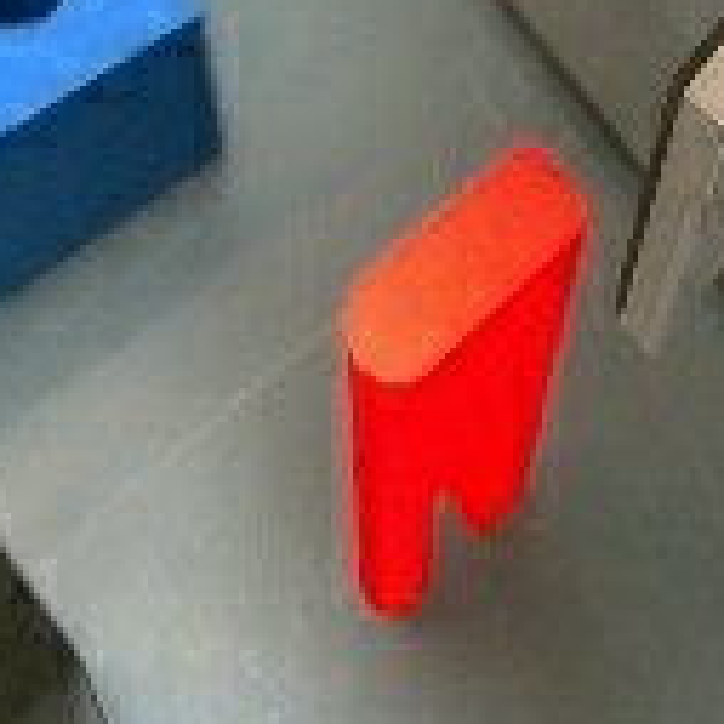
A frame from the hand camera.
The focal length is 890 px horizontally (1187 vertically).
Q1. Compute the depth of pixel (669, 584) in camera coordinates. Round it.
A1. approx. 0.25m

Q2. Is pixel (493, 202) nearer the camera than pixel (76, 145), or is it the reverse?
A2. pixel (493, 202)

Q3. Pixel (316, 419) is less than 0.6m from camera, true? Write 1 for yes and 0 for no.
A3. 1

Q4. I'd like the distance from the camera to pixel (373, 362). Round it.
A4. approx. 0.16m

Q5. What depth would a depth sensor at the camera report for pixel (641, 287)? Round it.
A5. approx. 0.14m

Q6. How far apart, point to point, are pixel (316, 419) and pixel (493, 202)? Round it.
A6. approx. 0.11m

Q7. What's the depth of pixel (59, 202) in this frame? Round it.
A7. approx. 0.28m

